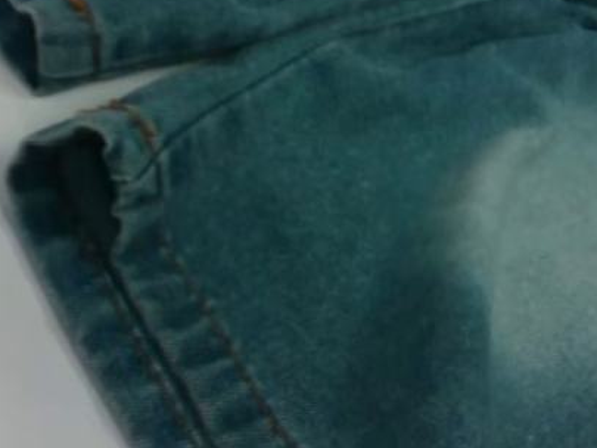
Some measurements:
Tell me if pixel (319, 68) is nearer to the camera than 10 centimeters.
no
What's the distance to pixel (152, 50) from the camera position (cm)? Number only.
24.6
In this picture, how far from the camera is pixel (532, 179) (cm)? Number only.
30.7
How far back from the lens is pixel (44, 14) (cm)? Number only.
22.7
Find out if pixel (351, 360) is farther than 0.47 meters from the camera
no
